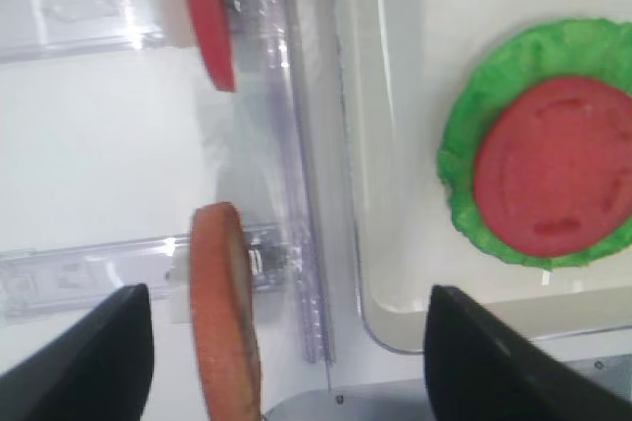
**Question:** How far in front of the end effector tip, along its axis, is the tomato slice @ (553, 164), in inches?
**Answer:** Roughly 5.0 inches.

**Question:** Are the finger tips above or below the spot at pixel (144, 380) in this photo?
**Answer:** Above.

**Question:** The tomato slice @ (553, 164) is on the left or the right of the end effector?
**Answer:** Right.

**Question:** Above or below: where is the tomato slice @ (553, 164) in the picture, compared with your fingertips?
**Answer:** Above.

